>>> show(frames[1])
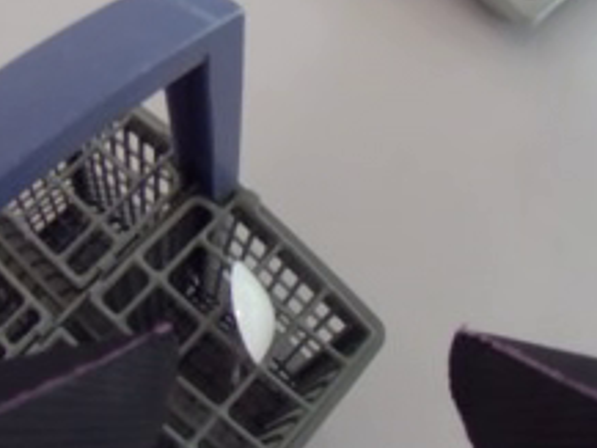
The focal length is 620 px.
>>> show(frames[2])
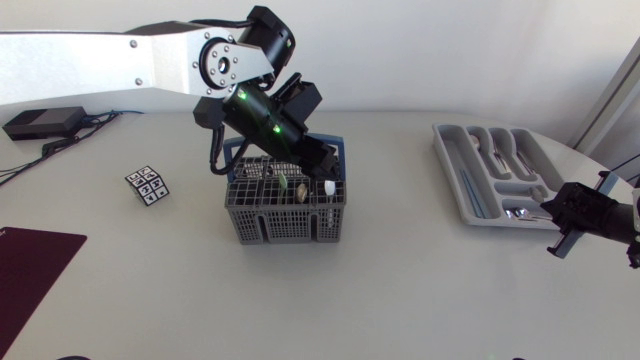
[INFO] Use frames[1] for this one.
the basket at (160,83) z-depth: 10 cm
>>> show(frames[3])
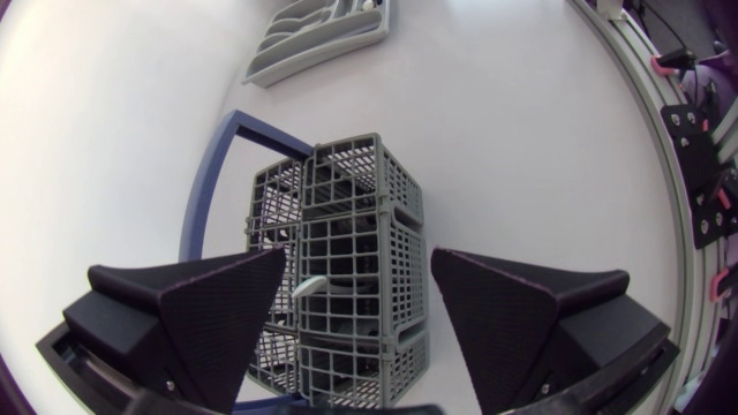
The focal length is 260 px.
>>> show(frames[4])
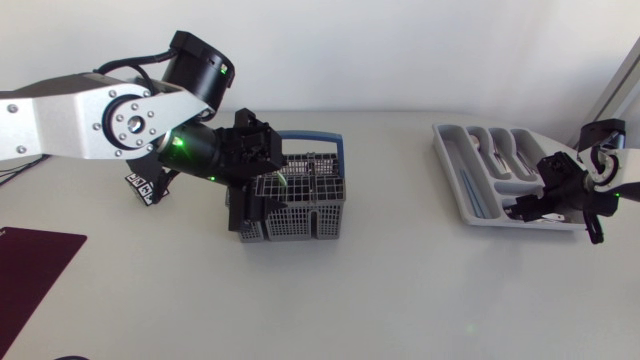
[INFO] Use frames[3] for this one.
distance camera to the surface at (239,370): 6 cm
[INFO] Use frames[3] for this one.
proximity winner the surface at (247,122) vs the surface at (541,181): the surface at (247,122)
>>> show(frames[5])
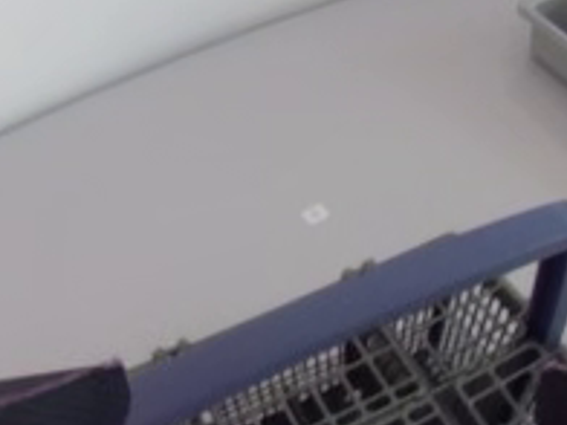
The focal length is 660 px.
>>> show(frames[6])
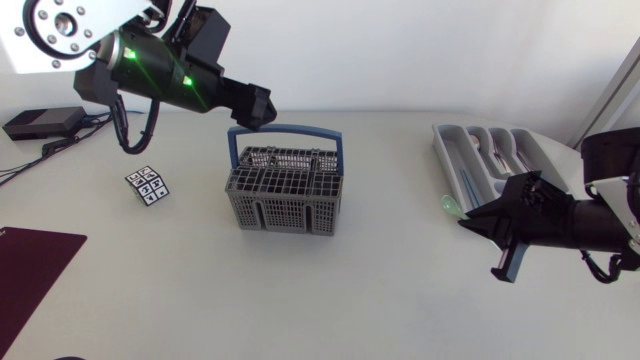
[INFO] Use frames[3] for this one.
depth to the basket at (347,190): 21 cm
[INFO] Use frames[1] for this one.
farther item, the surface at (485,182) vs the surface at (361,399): the surface at (485,182)
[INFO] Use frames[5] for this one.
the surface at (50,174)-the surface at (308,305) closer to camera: the surface at (308,305)
